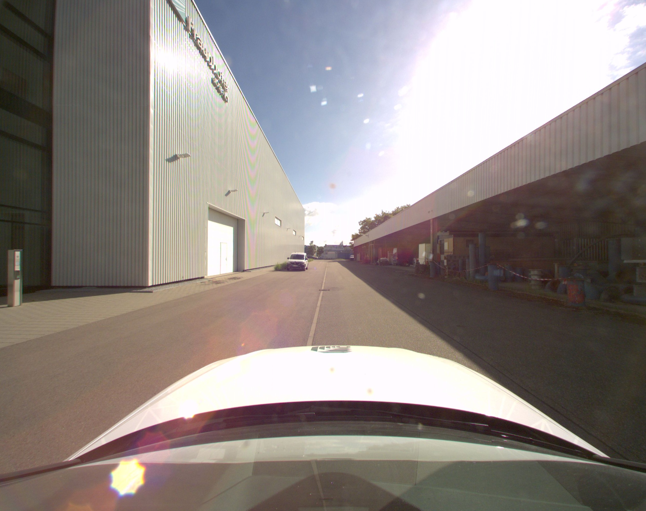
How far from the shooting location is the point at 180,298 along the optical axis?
8.10 metres

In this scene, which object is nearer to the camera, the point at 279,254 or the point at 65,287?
the point at 65,287

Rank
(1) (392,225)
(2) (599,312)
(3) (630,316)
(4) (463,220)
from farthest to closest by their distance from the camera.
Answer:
(1) (392,225) → (4) (463,220) → (2) (599,312) → (3) (630,316)

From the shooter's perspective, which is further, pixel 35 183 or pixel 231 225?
pixel 231 225

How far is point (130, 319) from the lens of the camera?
218 inches

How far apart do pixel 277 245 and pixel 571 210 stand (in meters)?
29.4

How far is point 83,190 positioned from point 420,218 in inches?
758

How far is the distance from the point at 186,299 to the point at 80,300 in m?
3.13

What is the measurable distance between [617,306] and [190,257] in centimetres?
1586

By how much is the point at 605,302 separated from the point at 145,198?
50.8 ft

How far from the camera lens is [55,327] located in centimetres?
473

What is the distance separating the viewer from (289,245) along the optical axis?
43.4 metres

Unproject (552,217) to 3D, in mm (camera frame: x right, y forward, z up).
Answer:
(18745, 20108, 3020)

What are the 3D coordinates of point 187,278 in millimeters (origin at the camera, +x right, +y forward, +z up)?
(-7074, 12227, -1226)

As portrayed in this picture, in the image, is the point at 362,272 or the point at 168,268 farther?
the point at 362,272

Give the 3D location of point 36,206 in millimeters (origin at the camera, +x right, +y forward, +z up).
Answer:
(-11550, 9602, 1878)

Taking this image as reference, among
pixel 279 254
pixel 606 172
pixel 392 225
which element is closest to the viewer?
pixel 606 172

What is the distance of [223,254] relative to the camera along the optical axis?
58.4 feet

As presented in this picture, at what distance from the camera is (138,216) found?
9590 millimetres

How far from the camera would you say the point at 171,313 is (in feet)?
19.9

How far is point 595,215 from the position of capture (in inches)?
748

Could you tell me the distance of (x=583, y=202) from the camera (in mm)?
15954

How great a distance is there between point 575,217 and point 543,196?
27.4 ft
